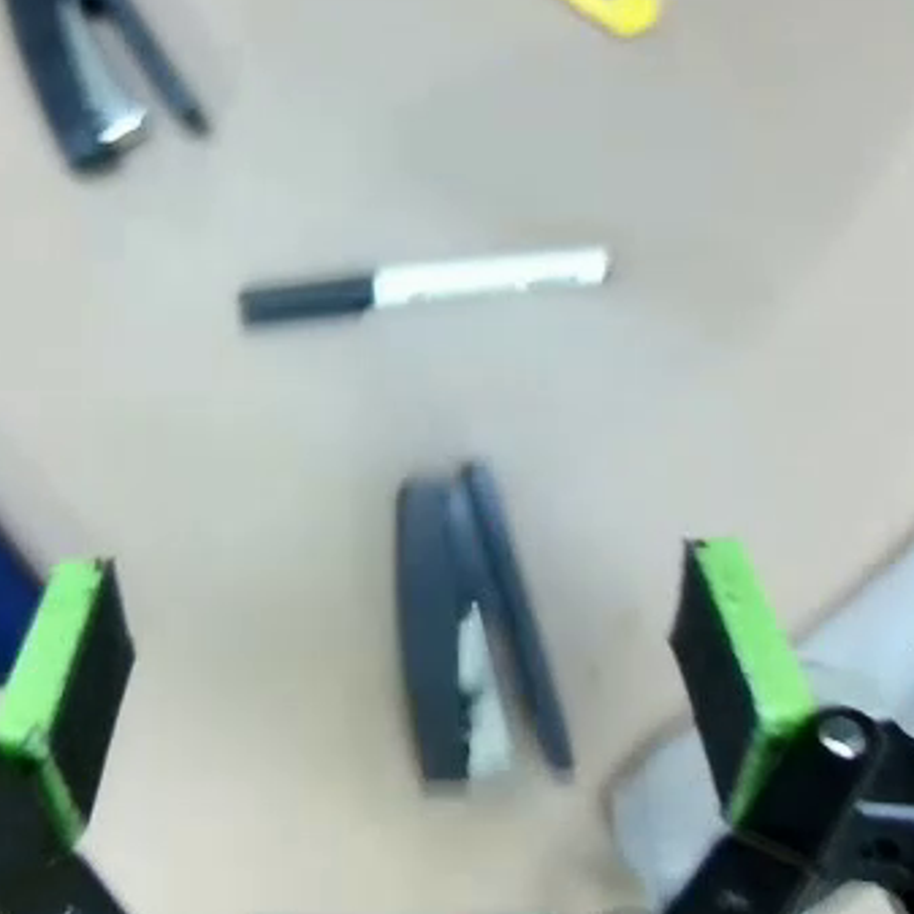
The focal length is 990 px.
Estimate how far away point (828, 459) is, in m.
0.36
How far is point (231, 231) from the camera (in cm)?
36.5
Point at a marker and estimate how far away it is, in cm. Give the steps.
Position in the image: (405, 283)
Edges: (239, 306), (608, 261)
Size in the image = sqrt((608 - 239)^2 + (306 - 261)^2) = 372 px
True size: about 13.6 cm
Depth = focal length * true size / size in the image = 990 * 13.6 / 372 = 36.2 cm
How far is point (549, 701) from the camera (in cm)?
32.9
